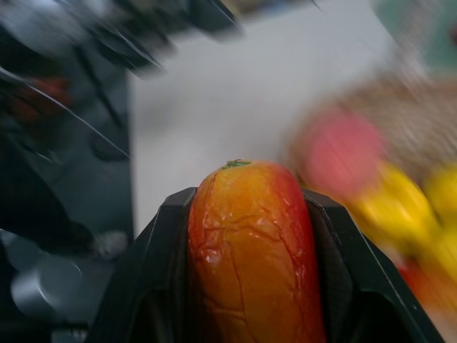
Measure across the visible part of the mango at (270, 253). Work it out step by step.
Physical size ≈ 3.1 cm
Edge pixels: (190, 262), (315, 249)
Apparent size = √((315 - 190)² + (262 - 249)²) = 126 px
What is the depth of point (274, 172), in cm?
7.9
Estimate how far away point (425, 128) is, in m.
0.247
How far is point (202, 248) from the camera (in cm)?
6.6
